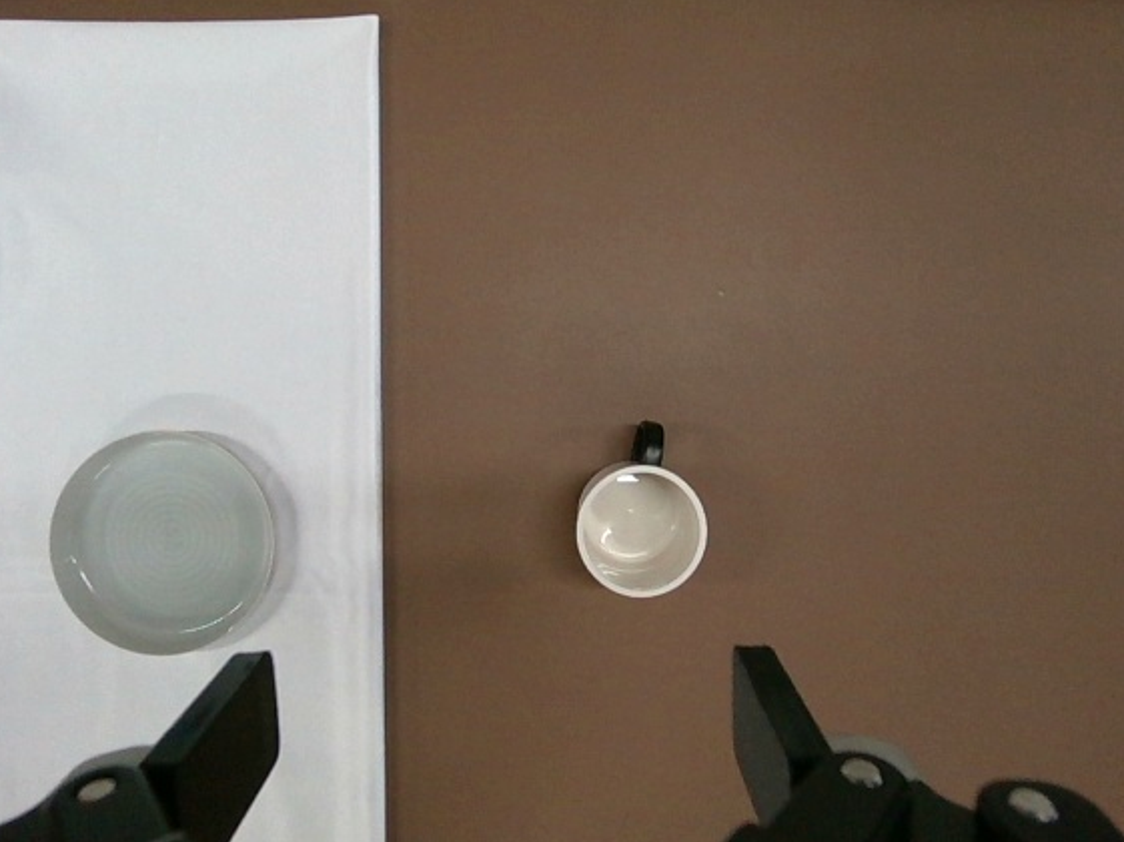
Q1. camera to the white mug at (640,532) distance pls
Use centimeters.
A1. 64.4

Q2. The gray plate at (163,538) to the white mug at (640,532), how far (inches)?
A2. 15.7

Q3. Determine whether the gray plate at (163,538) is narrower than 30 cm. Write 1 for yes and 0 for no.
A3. 1

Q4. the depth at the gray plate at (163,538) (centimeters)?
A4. 64.8

